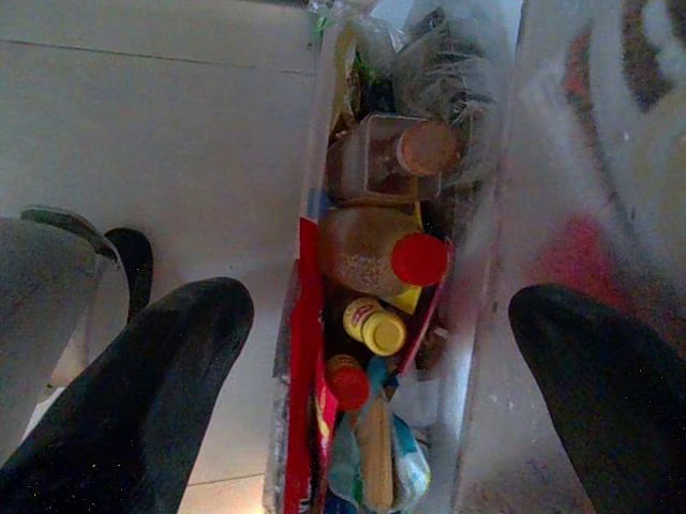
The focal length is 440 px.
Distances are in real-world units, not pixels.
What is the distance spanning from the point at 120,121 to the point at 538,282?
23.44 inches

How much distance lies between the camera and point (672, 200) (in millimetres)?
95

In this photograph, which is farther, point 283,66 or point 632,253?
point 283,66

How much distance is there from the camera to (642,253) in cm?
10.0

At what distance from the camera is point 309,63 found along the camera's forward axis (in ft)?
2.077

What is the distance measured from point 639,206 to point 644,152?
1.3cm

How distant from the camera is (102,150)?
0.567m

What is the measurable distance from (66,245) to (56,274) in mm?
27

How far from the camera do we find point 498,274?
0.496ft

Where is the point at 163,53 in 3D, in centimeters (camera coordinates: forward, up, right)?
(57.6, 26.6, -23.9)

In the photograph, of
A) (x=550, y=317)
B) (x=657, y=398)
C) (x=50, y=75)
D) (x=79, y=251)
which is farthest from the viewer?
(x=50, y=75)

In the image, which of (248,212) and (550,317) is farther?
(248,212)

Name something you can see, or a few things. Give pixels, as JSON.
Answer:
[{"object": "red-capped bottle", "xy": [376, 252]}, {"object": "door bin", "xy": [472, 354]}]

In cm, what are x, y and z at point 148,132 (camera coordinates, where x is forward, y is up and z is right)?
(58.2, 16.2, -26.1)

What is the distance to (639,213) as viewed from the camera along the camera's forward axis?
102mm

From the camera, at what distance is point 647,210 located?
0.100 meters

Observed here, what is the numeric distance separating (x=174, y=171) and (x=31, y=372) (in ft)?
1.540

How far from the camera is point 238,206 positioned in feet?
2.058
